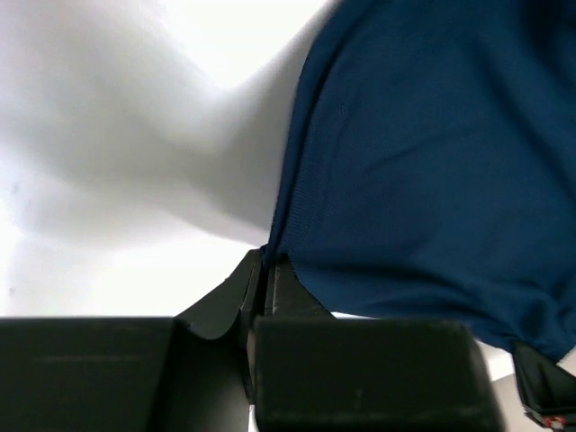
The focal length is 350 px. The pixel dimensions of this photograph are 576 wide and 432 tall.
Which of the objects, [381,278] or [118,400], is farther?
[381,278]

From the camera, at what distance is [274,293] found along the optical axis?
95mm

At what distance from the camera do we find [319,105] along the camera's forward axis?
0.510ft

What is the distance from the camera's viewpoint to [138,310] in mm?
249

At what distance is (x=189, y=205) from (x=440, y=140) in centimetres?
13.9

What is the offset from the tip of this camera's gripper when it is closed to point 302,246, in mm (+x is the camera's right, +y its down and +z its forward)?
(18, 0, 57)

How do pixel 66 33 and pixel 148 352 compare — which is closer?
pixel 148 352

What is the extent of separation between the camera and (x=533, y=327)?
392 millimetres

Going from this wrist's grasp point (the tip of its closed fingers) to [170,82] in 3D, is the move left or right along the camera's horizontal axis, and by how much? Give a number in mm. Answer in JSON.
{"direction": "left", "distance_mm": 38}

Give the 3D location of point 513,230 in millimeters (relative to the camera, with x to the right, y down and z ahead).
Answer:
(178, 10, 268)

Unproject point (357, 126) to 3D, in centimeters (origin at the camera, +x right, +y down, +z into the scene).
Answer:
(3.6, -4.4, 16.8)

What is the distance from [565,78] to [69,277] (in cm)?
29.0

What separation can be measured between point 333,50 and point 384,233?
12.2 centimetres

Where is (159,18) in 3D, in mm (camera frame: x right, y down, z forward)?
(-42, -69, 120)

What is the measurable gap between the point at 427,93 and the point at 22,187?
19.1 cm

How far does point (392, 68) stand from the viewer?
15.2cm

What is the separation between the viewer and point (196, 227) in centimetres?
20.1

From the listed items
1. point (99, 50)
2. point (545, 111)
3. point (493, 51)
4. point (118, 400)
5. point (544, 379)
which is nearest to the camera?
point (118, 400)

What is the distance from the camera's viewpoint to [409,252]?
0.24m

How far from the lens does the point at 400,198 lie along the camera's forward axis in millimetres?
209

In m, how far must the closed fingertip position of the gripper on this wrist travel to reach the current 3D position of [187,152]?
0.06

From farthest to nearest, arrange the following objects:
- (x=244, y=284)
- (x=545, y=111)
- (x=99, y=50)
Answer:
(x=545, y=111), (x=99, y=50), (x=244, y=284)

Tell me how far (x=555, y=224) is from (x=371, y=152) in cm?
20.0

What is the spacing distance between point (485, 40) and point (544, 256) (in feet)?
0.78

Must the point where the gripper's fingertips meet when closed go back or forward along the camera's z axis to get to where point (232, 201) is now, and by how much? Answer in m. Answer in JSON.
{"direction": "forward", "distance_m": 0.042}

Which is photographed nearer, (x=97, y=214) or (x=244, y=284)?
(x=244, y=284)

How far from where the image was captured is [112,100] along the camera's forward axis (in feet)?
0.45
